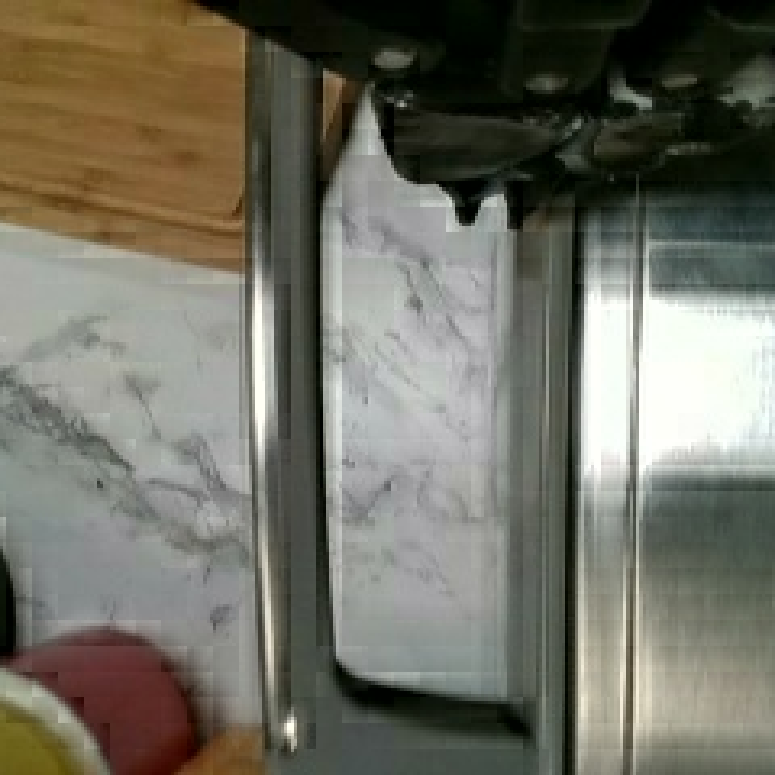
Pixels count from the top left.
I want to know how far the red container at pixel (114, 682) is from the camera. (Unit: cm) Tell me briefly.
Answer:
The red container at pixel (114, 682) appears at a camera distance of 41.4 cm.
